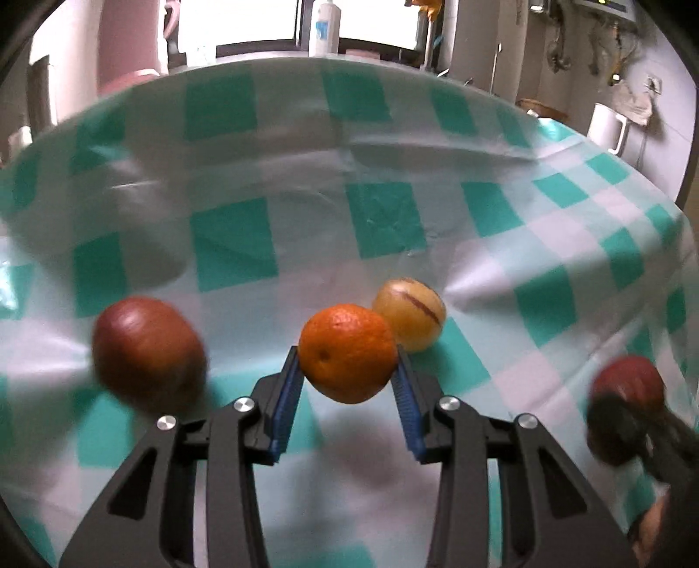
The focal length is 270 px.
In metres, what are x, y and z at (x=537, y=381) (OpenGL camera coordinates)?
(0.131, -0.066, -0.145)

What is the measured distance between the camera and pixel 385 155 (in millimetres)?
197

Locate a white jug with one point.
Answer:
[605,127]

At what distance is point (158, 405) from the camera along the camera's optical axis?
9.4 cm

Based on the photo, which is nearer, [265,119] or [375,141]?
[265,119]

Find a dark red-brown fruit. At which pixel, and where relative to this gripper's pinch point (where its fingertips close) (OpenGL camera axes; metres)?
(149, 352), offset (-0.085, 0.007, 0.041)

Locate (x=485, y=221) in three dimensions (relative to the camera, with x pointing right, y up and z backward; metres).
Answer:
(0.124, 0.060, -0.218)

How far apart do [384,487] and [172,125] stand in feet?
0.879

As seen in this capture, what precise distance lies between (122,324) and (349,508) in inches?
5.21

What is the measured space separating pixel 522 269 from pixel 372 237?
124 mm

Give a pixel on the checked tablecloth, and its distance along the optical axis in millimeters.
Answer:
(385, 219), 197 millimeters

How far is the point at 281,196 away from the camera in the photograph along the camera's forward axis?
0.174m

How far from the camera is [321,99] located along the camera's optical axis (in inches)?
6.96

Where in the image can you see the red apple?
(629, 380)

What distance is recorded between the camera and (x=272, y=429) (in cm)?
7.1

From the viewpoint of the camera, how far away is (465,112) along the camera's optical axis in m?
0.231

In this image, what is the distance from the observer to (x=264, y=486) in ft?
0.321

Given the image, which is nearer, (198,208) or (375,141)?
(198,208)

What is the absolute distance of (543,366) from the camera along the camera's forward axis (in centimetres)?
15.3

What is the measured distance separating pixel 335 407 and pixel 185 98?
9.56 inches

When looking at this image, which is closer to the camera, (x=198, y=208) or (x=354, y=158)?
(x=198, y=208)
